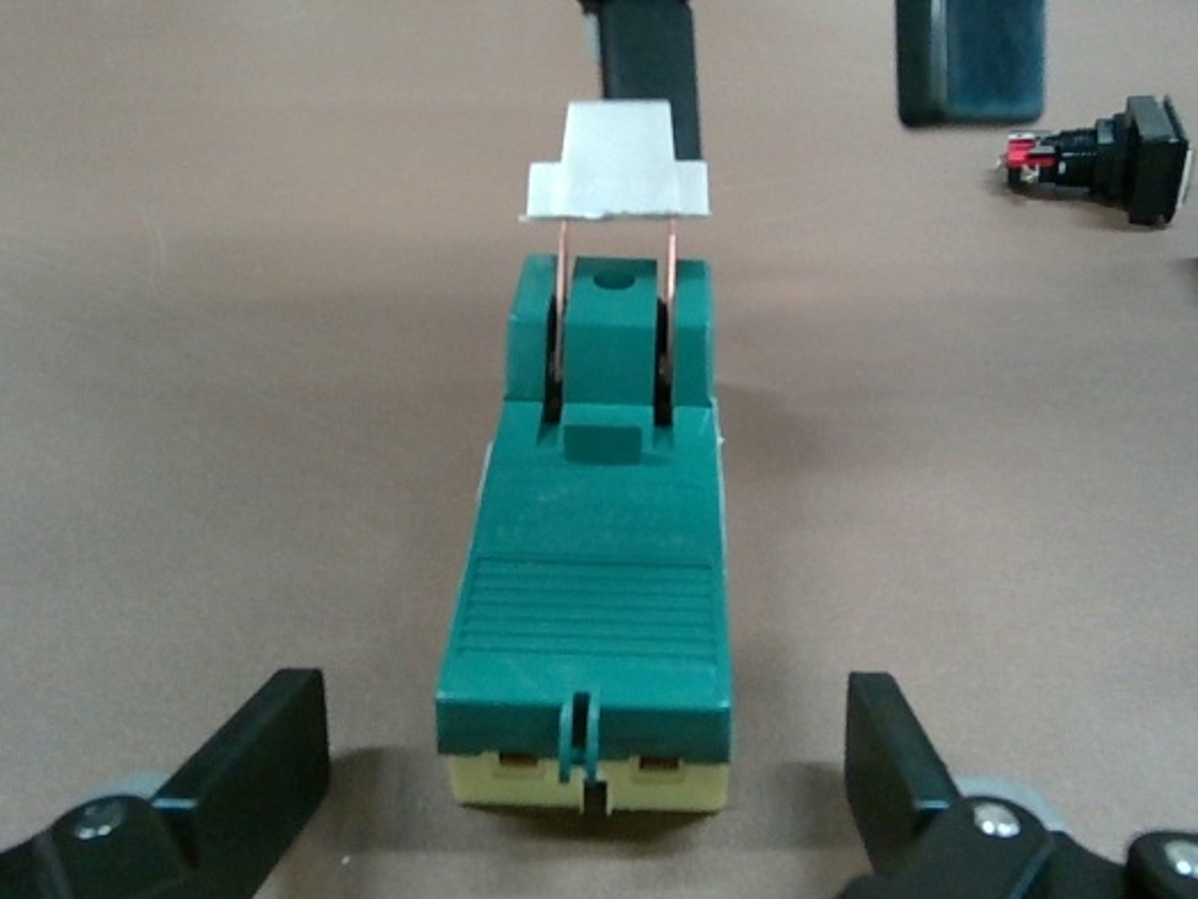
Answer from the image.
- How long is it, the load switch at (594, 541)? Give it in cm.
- Judging from the image, the load switch at (594, 541) is about 10.8 cm long.
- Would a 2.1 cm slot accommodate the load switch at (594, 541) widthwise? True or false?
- False
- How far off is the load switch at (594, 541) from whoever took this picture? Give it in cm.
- The load switch at (594, 541) has a depth from the camera of 14.8 cm.
